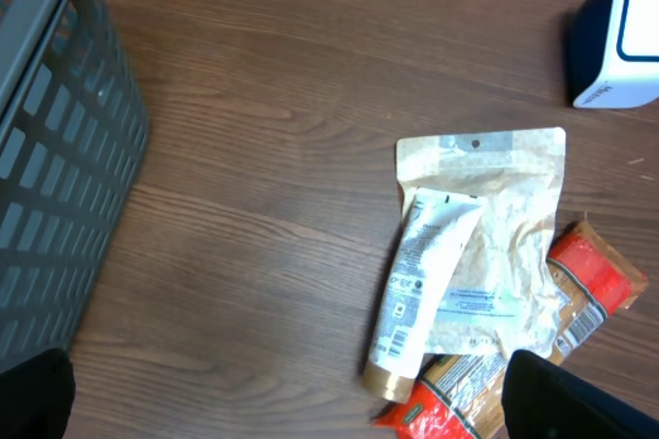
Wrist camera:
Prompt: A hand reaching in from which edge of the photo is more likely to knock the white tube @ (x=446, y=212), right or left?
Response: Right.

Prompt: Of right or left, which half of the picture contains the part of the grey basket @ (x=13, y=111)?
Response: Left.

